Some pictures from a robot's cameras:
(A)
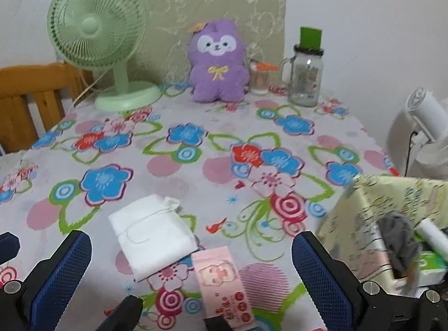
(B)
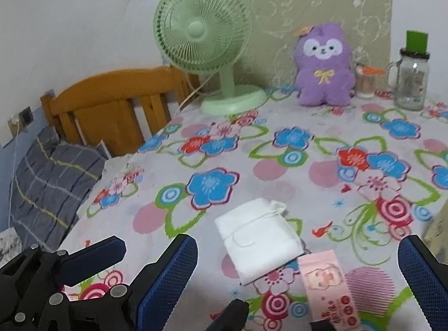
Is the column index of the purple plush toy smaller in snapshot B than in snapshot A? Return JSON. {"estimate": "no"}
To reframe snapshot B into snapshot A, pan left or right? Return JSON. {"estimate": "right"}
